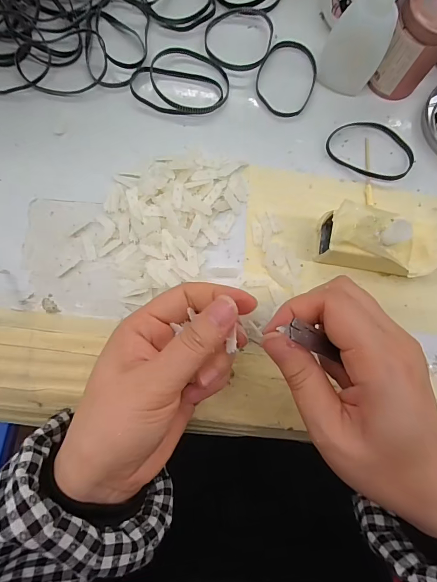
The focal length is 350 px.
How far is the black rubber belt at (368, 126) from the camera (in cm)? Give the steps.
Opposite edges: (331, 133), (411, 168)
True size ≈ 7.1 cm
Apparent size = √((411 - 331)² + (168 - 133)²) = 87 px
Distance from the camera = focal length · true size / apparent size = 350 · 7.1 / 87 = 28.6 cm
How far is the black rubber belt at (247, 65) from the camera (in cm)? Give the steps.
Opposite edges: (204, 39), (272, 39)
True size ≈ 5.7 cm
Apparent size = 272 - 204 = 68 px
Distance from the camera = focal length · true size / apparent size = 350 · 5.7 / 68 = 29.3 cm
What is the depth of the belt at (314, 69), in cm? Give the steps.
Opposite edges: (286, 40), (286, 118)
True size ≈ 6.5 cm
Apparent size = 118 - 40 = 78 px
Distance from the camera = focal length · true size / apparent size = 350 · 6.5 / 78 = 29.2 cm
